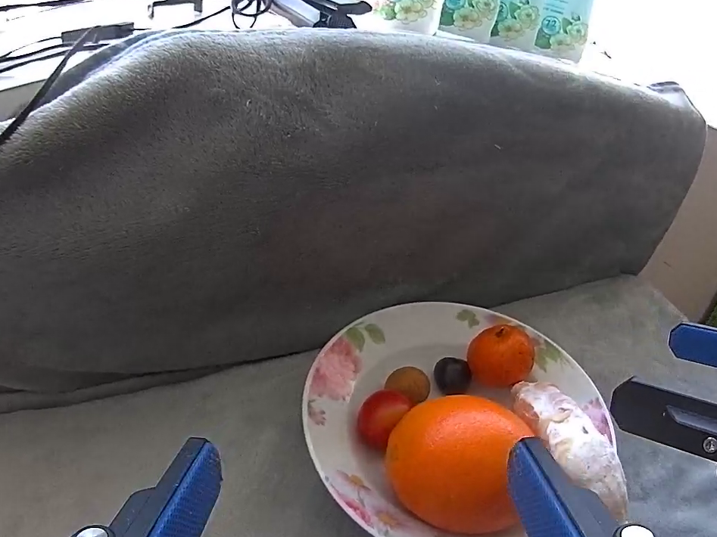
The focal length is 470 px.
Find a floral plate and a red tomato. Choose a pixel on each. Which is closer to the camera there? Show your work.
Floral plate: at (343, 347), depth ≈ 27.1 cm
Red tomato: at (382, 415), depth ≈ 23.7 cm
Comparison: 23.7 < 27.1
Closer to the camera: red tomato
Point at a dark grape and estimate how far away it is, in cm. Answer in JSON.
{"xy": [452, 374], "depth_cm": 27.8}
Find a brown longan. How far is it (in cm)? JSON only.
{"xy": [407, 381], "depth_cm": 26.1}
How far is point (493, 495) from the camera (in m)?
0.183
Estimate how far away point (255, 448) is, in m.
0.243
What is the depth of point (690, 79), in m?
1.223
